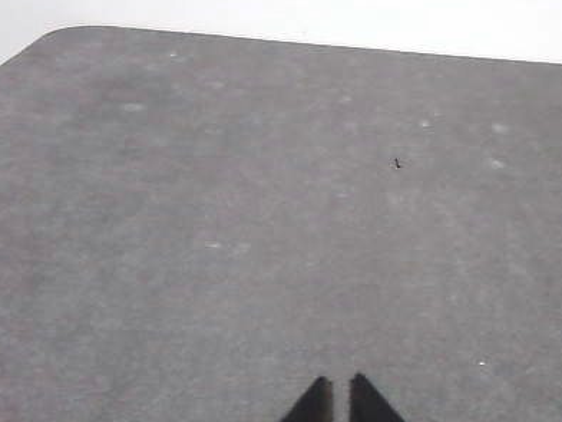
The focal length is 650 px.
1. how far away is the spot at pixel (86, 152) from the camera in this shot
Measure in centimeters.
Approx. 46.7 centimeters
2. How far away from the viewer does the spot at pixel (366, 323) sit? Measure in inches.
Approx. 12.5 inches
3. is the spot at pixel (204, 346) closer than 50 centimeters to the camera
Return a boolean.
True
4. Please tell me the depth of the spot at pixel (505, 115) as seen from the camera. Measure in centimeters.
Approx. 56.5 centimeters
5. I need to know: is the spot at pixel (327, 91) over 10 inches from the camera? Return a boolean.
True
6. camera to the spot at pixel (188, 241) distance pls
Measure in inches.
Approx. 14.8 inches
